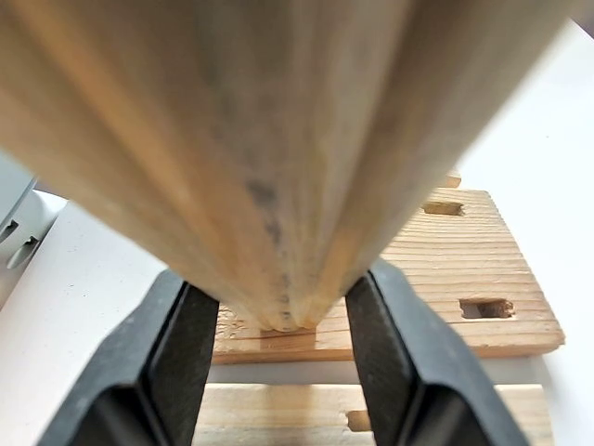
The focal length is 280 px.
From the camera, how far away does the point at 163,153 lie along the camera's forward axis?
42 millimetres

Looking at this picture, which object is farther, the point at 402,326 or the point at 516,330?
the point at 516,330

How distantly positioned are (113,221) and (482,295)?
185 mm

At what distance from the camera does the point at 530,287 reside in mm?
169

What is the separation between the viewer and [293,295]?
0.077 m

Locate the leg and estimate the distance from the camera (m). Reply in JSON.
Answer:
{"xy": [270, 139], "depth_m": 0.041}

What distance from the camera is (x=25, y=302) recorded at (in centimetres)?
18.7

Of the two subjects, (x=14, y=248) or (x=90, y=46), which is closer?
(x=90, y=46)

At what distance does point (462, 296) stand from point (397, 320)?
0.414ft

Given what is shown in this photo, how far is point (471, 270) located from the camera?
0.172m

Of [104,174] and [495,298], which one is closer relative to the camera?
[104,174]

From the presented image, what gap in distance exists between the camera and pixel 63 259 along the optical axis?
205 millimetres

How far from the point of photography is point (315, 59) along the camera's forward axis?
3.4 cm

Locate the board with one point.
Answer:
(464, 269)

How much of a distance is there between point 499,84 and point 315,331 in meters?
0.115

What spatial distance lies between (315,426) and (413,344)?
83mm

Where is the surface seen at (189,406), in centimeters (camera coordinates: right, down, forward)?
(-2.5, 4.1, 6.9)

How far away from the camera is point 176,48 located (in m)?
0.032

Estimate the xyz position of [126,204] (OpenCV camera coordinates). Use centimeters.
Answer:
(-2.9, -0.6, 4.9)
